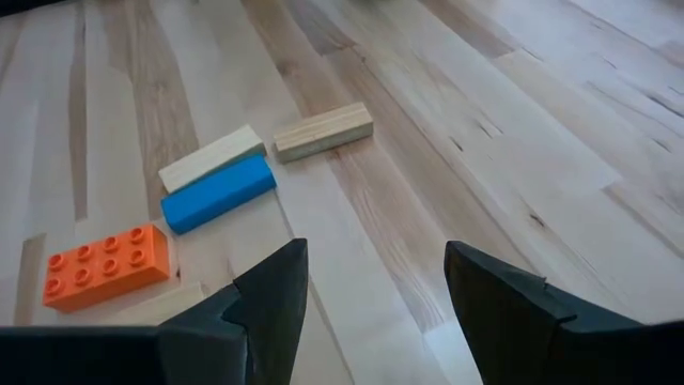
Input: If the photo is flipped horizontally, on which side of the orange brick at (107, 265) would the tan bar at (324, 131) appear: right or left? Return JSON.
Output: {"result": "left"}
Input: Cutting the photo along a vertical line between the pale bar at (212, 158) and the tan bar at (324, 131), which half, right or left, would the tan bar at (324, 131) end up in? Return JSON.
Output: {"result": "right"}
Input: Is the strip of image to the left of the blue bar at (219, 195) narrower than the strip to its right? Return JSON.
Output: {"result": "yes"}
Input: Scanning the photo from top to bottom, which of the tan bar at (324, 131) or the orange brick at (107, 265) would you reach last? Return JSON.
Output: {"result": "the orange brick"}
Input: Which appears later when sweeping across the photo from right to left, the orange brick at (107, 265) or the pale bar at (212, 158)? Return JSON.
Output: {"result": "the orange brick"}
Input: Which border of the image, right or left, is farther from the blue bar at (219, 195)? Return JSON.
Output: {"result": "right"}
